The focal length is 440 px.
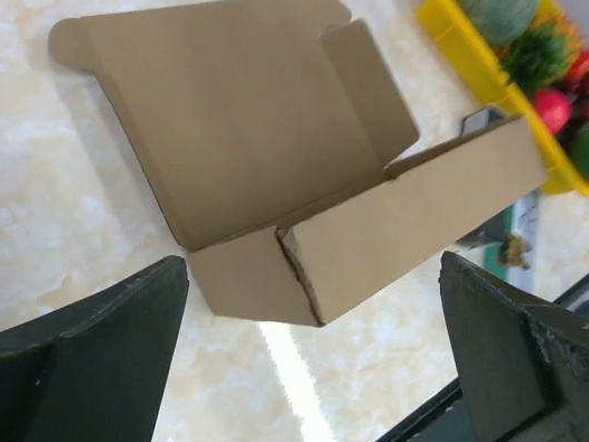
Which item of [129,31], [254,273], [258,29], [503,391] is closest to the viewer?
[503,391]

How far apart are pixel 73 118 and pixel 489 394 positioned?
38.7 cm

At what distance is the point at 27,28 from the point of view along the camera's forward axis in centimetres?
37.8

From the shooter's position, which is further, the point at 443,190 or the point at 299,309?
the point at 443,190

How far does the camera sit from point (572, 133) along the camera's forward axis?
0.60 meters

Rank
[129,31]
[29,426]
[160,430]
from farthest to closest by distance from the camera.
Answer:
[129,31] > [160,430] > [29,426]

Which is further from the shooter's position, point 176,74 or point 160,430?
point 176,74

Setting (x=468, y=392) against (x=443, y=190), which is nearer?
(x=468, y=392)

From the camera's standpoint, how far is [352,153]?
1.664 ft

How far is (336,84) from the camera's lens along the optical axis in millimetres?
519

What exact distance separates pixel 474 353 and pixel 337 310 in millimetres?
131

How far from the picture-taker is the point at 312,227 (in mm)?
240

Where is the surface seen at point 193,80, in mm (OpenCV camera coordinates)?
(-102, -142, 438)

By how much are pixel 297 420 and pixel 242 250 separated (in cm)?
21.0

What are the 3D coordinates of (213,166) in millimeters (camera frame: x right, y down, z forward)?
(-79, -54, 428)

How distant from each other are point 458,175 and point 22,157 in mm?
341

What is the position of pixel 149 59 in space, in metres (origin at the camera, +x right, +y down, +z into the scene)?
(-0.140, -0.156, 0.422)

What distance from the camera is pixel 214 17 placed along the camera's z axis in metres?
0.46

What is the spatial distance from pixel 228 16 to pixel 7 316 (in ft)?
1.17

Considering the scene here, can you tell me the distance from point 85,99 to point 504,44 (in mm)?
534

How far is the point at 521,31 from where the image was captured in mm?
571

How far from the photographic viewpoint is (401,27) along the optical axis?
594 millimetres

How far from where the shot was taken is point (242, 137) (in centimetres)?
44.9
